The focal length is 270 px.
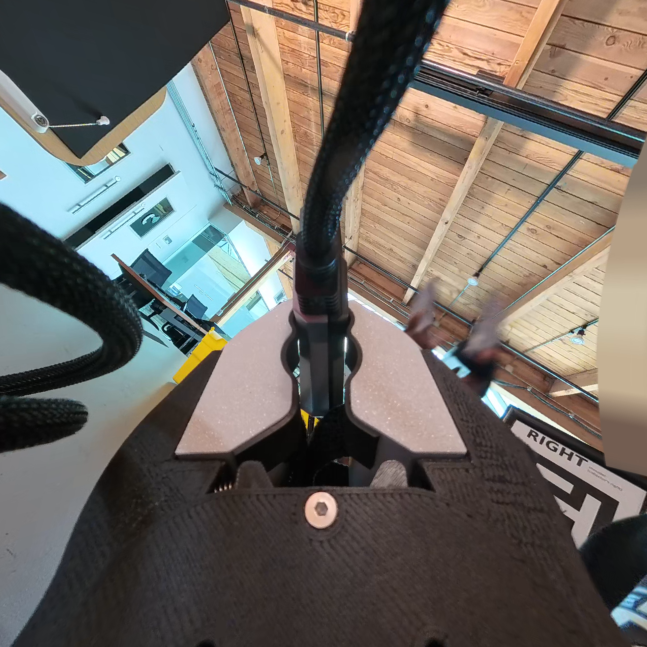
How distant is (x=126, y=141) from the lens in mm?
3896

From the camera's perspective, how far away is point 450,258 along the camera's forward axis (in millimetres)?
3589

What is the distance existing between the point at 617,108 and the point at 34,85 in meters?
2.787

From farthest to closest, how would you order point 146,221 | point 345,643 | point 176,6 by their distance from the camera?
point 146,221 > point 176,6 > point 345,643

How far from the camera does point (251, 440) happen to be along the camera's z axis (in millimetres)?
65

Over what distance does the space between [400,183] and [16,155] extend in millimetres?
4469

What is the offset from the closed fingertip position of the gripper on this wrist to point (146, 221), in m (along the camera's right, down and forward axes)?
(-3.064, -1.761, 4.555)

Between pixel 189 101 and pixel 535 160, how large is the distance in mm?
4586

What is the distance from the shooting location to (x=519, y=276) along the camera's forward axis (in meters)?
3.112

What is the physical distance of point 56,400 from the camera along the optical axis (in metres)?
0.062

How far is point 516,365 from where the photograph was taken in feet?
13.480

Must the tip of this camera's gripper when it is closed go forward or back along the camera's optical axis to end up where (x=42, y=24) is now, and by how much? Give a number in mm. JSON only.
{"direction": "forward", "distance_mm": 173}

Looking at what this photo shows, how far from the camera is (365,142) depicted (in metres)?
0.050

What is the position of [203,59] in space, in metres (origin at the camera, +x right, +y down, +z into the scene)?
(-1.563, -3.448, 3.541)

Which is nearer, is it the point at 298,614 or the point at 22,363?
the point at 298,614

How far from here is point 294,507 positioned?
0.163 feet

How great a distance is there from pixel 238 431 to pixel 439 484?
0.155 ft

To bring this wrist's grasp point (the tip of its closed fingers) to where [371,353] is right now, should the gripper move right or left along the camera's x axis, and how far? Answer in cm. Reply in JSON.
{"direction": "right", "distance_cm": 1.7}

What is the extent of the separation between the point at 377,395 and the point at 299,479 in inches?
2.38

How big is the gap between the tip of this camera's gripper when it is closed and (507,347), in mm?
4642

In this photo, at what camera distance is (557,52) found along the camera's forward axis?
1.710m

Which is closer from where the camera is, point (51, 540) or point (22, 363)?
point (51, 540)

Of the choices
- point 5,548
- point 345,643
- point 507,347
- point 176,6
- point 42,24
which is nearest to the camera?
point 345,643

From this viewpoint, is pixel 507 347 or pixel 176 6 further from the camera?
pixel 507 347

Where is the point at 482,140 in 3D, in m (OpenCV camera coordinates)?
(1.220, -1.412, 2.089)

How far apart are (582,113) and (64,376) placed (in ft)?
8.048

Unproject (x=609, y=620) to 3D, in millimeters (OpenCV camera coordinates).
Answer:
(43, 45, 41)
